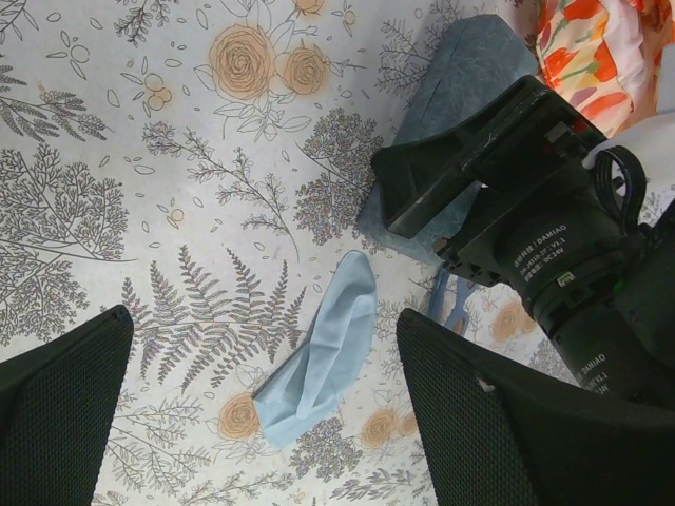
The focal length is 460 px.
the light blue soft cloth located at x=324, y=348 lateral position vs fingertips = right by 40 millimetres
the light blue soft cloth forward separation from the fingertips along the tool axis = 81 millimetres
